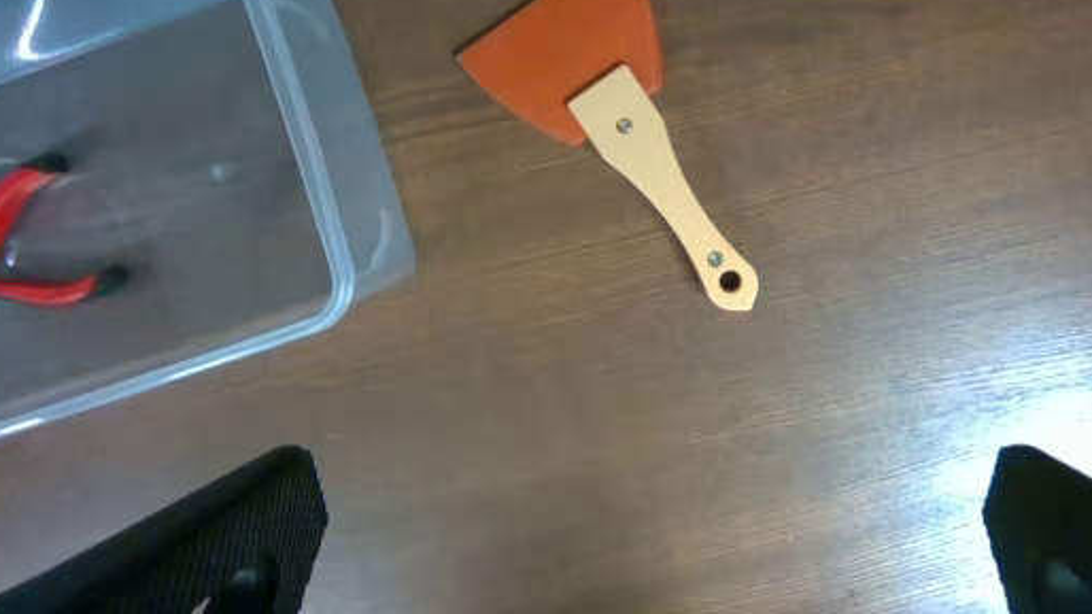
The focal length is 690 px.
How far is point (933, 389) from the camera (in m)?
0.341
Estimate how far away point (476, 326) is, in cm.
35.2
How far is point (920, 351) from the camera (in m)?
0.341
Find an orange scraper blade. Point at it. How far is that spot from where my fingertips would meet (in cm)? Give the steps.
Where the fingertips would meet: at (642, 482), depth ≈ 9.5 cm
Orange scraper blade: at (587, 30), depth ≈ 33.3 cm
Forward = object depth − fingertip depth = 33.3 − 9.5 = 23.8 cm
Right of the fingertips ≈ -2.7 cm
Down from the fingertips ≈ -13.1 cm
Distance = √(forward² + right² + down²) = √(23.8² + (-2.7)² + (-13.1)²) = 27.3 cm
